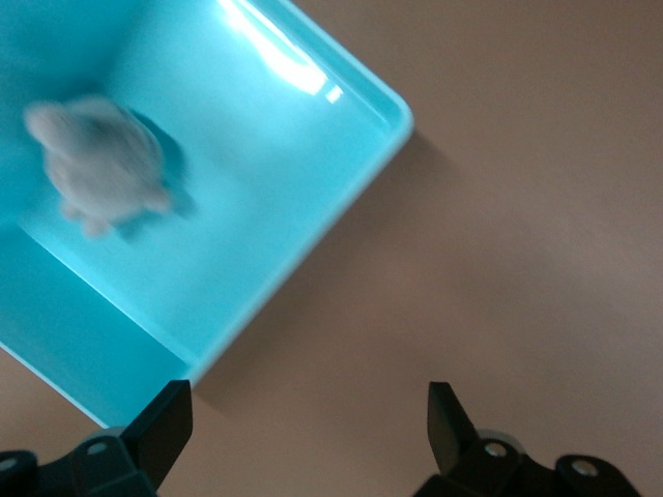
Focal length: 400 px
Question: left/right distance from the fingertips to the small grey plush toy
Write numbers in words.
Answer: sixteen centimetres to the left

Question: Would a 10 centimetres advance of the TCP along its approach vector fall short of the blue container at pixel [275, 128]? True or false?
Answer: true

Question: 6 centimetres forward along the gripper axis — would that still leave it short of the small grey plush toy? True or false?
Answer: true

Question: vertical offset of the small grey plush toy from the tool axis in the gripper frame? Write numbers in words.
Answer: twelve centimetres up

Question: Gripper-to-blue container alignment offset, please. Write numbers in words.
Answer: four centimetres to the left / fifteen centimetres up

